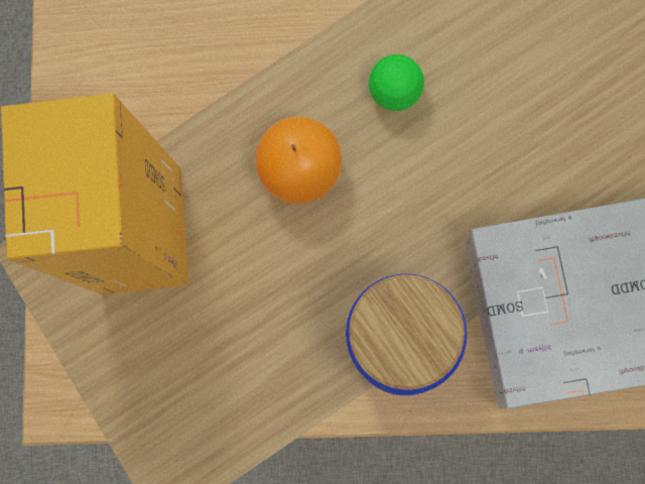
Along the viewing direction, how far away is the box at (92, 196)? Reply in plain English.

54.1 cm.

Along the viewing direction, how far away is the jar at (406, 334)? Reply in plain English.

58.2 cm.

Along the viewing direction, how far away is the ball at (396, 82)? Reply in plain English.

68.6 cm.

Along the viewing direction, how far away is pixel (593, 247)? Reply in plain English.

63.9 cm.

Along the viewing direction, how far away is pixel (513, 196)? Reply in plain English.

70.8 cm.

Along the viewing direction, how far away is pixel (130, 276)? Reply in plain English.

64.6 cm.

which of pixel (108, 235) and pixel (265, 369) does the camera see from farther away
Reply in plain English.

Pixel (265, 369) is the more distant one.

